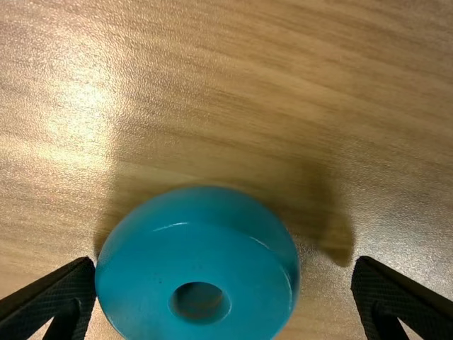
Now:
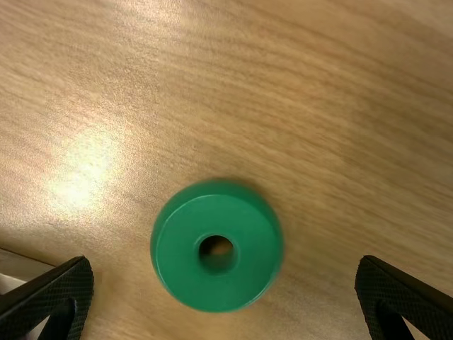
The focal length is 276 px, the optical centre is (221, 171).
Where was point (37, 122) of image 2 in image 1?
out of view
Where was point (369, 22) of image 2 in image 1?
out of view
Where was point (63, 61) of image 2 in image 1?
out of view
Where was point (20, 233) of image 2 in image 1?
out of view
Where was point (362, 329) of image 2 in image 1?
out of view
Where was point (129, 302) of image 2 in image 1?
out of view
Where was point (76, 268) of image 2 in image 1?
on the gripper
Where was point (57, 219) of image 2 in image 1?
out of view
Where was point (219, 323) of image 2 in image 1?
out of view
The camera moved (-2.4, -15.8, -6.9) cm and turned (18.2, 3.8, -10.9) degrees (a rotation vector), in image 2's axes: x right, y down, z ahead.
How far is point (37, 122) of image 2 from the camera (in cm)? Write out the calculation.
Match in image 1: out of view, so can't triangulate
Depth by eye: about 12.7 cm
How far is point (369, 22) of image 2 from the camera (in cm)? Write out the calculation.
Match in image 1: out of view, so can't triangulate
Depth by eye: about 12.2 cm
